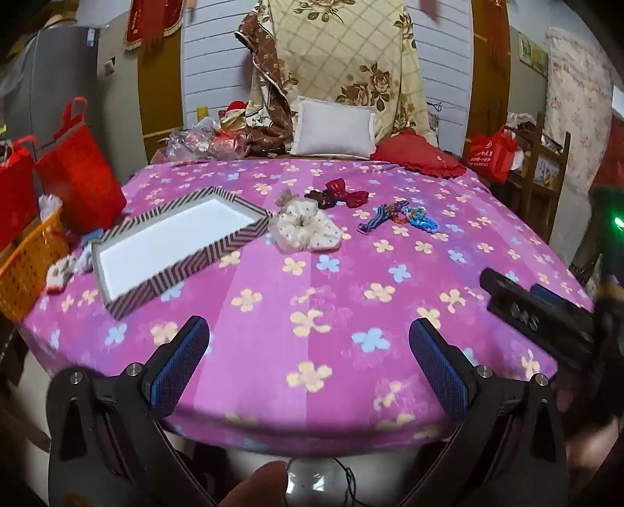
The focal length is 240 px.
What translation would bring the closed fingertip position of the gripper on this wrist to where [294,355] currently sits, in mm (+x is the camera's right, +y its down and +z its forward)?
(-16, 81, 129)

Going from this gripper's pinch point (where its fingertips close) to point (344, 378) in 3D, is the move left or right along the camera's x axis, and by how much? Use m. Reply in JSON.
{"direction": "right", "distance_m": 0.040}

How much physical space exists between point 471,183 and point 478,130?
0.791 meters

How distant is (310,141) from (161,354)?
1149mm

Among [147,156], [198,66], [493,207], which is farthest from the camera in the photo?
[147,156]

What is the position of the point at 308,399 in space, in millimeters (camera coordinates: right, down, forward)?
(-1, 150, 216)

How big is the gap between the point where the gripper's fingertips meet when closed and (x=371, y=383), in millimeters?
161

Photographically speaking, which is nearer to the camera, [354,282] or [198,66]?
[354,282]

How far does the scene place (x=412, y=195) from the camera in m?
0.648

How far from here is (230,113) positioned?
3.594 ft

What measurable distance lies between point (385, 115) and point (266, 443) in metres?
1.392

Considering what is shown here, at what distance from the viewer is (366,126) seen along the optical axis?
1.098 m

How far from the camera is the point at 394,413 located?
198 mm

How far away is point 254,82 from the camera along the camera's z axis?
1013mm

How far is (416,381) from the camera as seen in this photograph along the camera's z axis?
22.6 centimetres

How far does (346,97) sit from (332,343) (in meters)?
1.275

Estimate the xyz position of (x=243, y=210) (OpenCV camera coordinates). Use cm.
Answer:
(-14.4, -9.8, 51.1)

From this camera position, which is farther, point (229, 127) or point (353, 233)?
point (229, 127)

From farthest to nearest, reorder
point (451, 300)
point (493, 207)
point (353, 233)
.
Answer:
1. point (493, 207)
2. point (353, 233)
3. point (451, 300)

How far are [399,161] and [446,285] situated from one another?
71.4 centimetres

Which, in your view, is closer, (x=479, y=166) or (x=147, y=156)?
(x=479, y=166)

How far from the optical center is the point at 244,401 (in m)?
0.210

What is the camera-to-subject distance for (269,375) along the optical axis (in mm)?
238

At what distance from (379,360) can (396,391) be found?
4.5 cm

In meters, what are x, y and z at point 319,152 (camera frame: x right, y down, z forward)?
(0.053, -0.484, 1.067)

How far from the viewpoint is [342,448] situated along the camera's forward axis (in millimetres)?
189

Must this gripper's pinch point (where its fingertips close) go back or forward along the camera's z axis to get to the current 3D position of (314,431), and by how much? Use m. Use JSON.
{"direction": "forward", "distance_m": 0.061}
